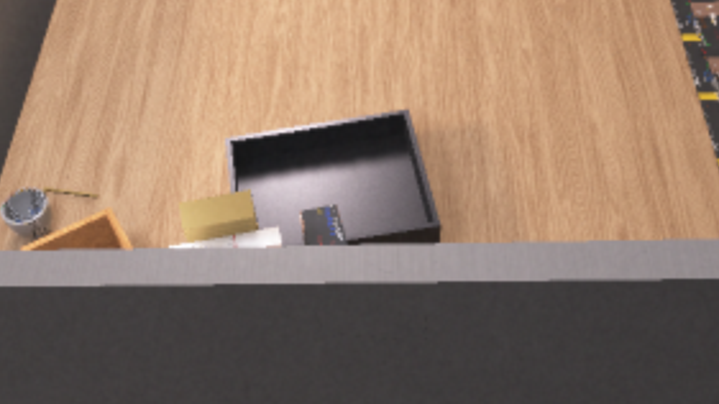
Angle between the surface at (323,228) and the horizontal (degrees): 0°
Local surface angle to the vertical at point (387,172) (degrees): 90°
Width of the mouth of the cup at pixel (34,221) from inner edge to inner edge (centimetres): 5 cm
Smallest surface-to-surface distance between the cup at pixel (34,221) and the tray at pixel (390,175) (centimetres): 24 cm
